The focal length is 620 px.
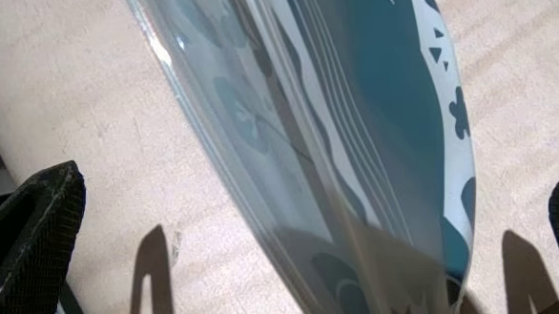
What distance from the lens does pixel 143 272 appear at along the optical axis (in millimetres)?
181

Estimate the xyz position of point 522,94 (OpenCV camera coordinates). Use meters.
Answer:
(0.071, -0.018, 0.183)

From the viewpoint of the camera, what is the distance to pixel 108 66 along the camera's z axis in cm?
19.7

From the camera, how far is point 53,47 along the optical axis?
200 mm

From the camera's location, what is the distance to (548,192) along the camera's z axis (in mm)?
176

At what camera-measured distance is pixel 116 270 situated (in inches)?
7.22

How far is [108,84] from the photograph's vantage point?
7.69 inches

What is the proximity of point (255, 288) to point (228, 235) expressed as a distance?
18 millimetres

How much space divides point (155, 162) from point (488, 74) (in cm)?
10.3

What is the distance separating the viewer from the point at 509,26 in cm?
18.8

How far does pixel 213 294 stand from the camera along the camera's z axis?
0.580ft

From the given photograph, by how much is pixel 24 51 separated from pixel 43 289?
0.418 ft

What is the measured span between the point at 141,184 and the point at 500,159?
0.106 m

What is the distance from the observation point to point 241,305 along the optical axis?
0.575 feet

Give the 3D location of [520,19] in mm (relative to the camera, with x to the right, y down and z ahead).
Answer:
(72, -41, 189)

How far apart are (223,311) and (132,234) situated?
0.120 ft

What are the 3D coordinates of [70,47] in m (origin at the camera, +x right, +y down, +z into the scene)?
(-0.067, -0.035, 0.200)

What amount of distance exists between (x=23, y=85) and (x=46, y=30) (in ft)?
0.064
